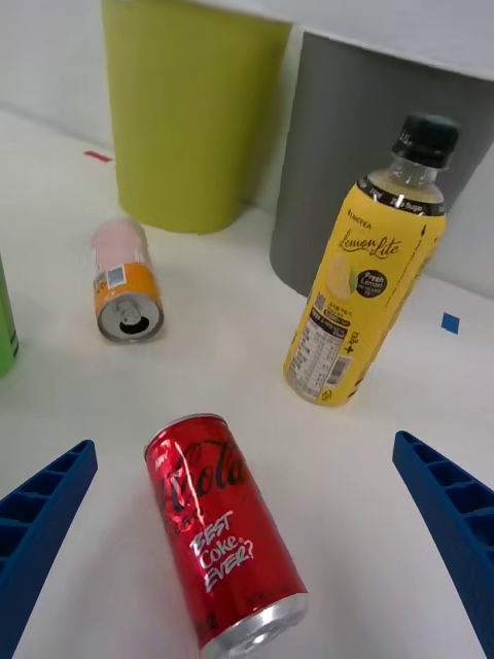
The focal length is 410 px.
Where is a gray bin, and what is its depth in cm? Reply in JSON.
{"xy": [360, 154], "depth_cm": 33.8}
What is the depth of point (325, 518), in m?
0.252
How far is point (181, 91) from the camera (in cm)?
39.8
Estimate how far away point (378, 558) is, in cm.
23.9
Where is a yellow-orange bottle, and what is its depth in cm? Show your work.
Location: (364, 281)
Edge pixels: (311, 401), (437, 117)
Span in pixels = √((437 − 311)² + (401 − 117)²) = 311 px
True span ≈ 20.6 cm
Depth = focal length × true span ÷ span in pixels = 410 × 20.6 ÷ 311 = 27.2 cm
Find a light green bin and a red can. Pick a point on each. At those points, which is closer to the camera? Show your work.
Light green bin: pixel (184, 107), depth ≈ 40.9 cm
Red can: pixel (223, 527), depth ≈ 18.2 cm
Depths: 18.2 < 40.9
Closer to the camera: red can
